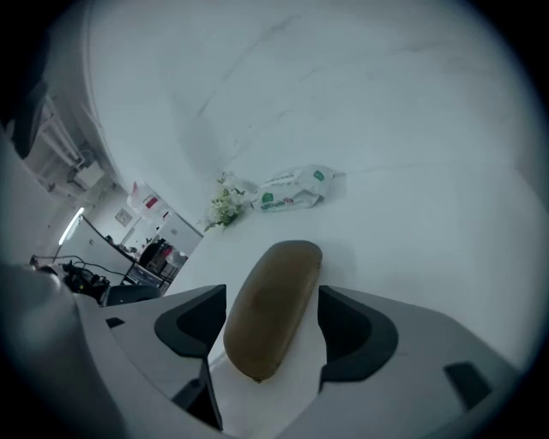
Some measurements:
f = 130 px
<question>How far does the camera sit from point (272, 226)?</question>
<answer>Point (272, 226) has a depth from the camera of 28.3 centimetres.</answer>
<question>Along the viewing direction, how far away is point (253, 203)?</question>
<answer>The camera depth at point (253, 203) is 32.2 centimetres.</answer>
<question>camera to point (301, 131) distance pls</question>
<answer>The image puts point (301, 131) at a depth of 23.1 centimetres.</answer>
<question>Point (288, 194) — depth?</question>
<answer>Along the camera's viewing axis, point (288, 194) is 24.5 centimetres out.</answer>
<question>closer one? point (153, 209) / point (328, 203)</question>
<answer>Out of point (153, 209) and point (328, 203), closest to the camera is point (328, 203).</answer>
